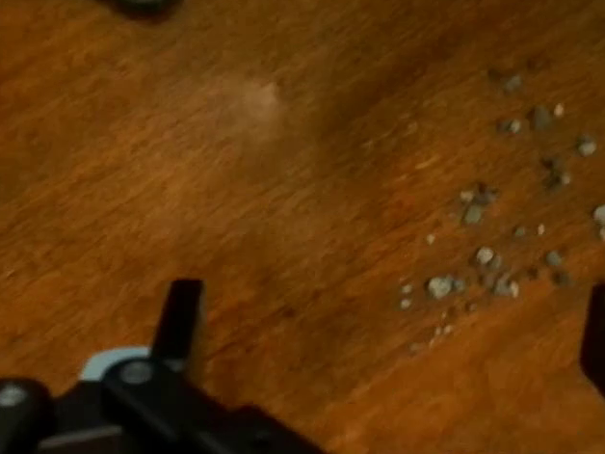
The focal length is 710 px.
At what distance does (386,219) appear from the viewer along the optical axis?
30.3 centimetres

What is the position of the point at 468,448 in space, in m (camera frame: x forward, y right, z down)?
(0.304, 0.070, 0.094)

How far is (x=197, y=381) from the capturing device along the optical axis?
0.139m

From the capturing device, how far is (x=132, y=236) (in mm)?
284

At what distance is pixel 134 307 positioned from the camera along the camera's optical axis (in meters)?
0.283

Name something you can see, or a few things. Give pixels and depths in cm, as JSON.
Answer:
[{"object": "wooden table", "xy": [234, 247], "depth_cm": 29.1}]

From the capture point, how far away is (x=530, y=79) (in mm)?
317

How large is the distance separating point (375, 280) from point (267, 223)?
0.052 metres

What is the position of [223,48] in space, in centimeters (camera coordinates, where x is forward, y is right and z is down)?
(29.6, -3.3, -7.5)

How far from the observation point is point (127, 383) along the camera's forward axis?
4.34 inches

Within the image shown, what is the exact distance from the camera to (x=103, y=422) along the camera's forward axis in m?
0.110

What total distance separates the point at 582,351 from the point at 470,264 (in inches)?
5.59

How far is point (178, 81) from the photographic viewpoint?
292 mm

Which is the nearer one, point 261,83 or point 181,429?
point 181,429

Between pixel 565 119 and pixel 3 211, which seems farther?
pixel 565 119

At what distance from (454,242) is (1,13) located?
0.692 feet

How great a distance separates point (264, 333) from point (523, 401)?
0.116 metres
